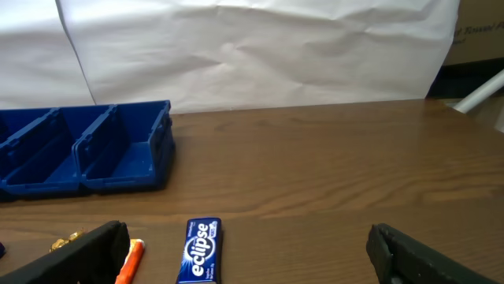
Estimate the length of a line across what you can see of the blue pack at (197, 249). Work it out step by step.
Actual size ≈ 3.8 cm
Edge pixels: (183, 249), (220, 251)
Apparent size = √((220 − 183)² + (251 − 249)²) = 37 px
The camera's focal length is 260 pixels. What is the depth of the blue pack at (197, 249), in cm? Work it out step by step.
Distance = focal length × actual size / apparent size = 260 × 3.8 / 37 = 26.7 cm
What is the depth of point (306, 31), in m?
0.524
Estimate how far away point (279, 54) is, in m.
0.544
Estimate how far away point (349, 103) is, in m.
0.634
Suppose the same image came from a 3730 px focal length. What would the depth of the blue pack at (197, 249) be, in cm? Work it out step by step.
Distance = focal length × actual size / apparent size = 3730 × 3.8 / 37 = 383.1 cm
